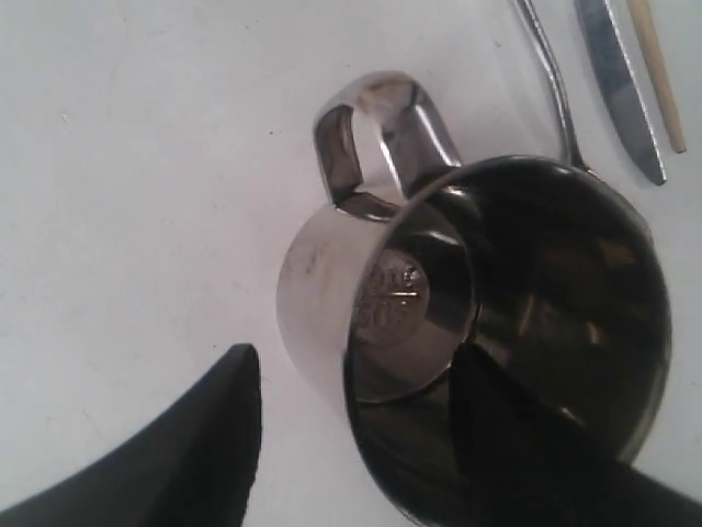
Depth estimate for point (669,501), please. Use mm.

64 millimetres.

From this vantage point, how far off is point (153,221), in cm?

16.6 centimetres.

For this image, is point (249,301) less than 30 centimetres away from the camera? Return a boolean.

True

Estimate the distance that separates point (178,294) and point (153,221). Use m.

0.024 metres.

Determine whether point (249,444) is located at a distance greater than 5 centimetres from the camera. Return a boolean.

True

